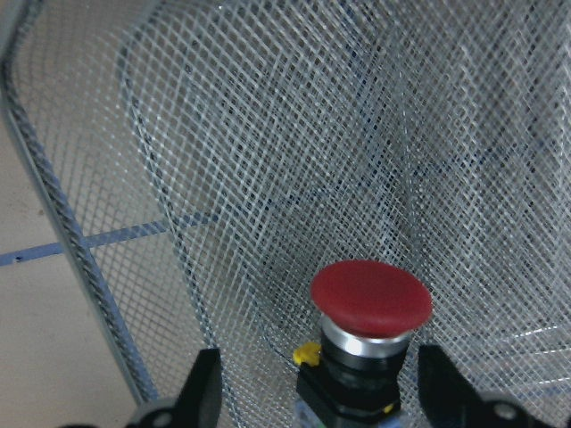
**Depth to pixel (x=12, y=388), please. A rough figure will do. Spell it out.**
three hundred ninety-seven millimetres

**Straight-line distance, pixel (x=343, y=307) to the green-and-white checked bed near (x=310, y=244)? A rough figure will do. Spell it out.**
not in view

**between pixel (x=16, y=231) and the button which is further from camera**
pixel (x=16, y=231)

